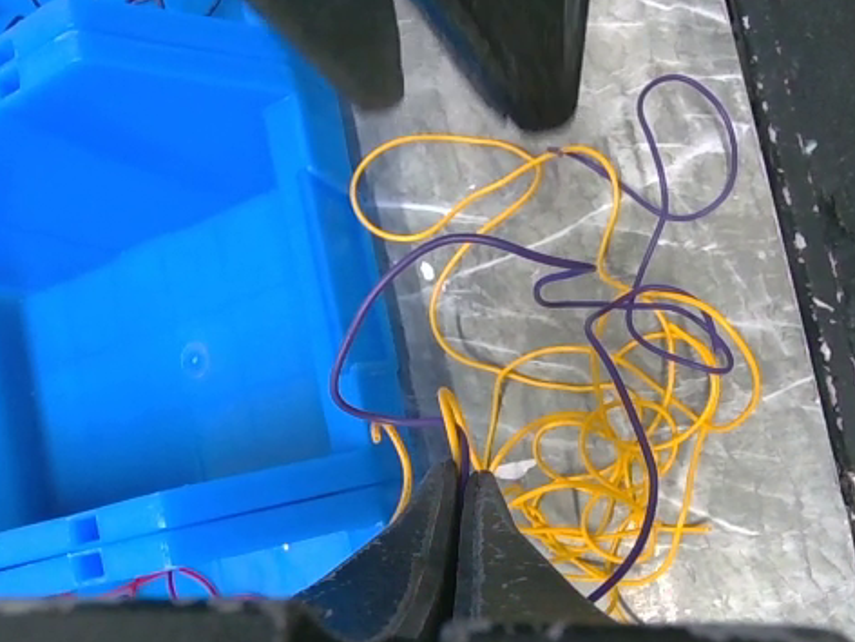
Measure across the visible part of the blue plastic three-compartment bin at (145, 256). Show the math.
True size: about 17.6 cm
Opposite edges: (158, 9), (158, 570)
Size in the image = 570 - 9 = 561 px
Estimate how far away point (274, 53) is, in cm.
24.9
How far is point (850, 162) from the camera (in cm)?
23.5
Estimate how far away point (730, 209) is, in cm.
25.0
